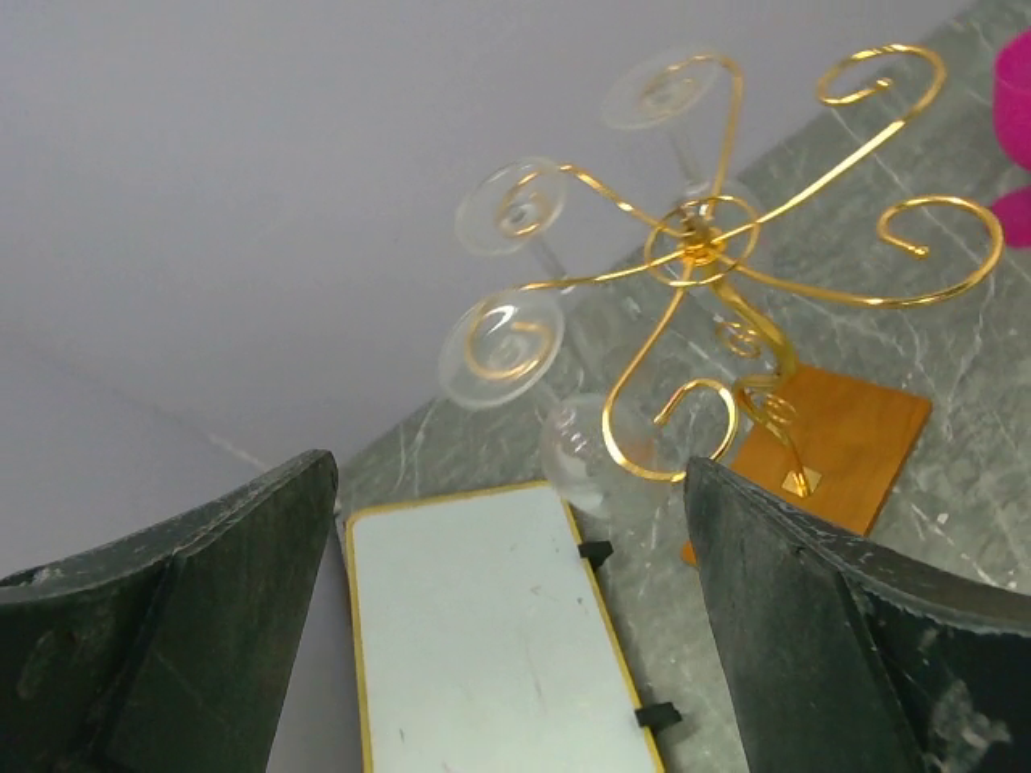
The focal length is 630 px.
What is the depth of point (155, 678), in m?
0.08
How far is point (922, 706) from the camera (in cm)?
6.7
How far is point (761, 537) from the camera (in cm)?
10.6
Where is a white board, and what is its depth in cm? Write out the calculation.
Pixel: (492, 669)
Edges: (357, 649), (609, 627)
Span in pixels = √((609 - 357)² + (649 - 627)²) = 253 px
True span ≈ 20.8 cm
Depth = focal length · true span / span in pixels = 630 · 20.8 / 253 = 51.8 cm
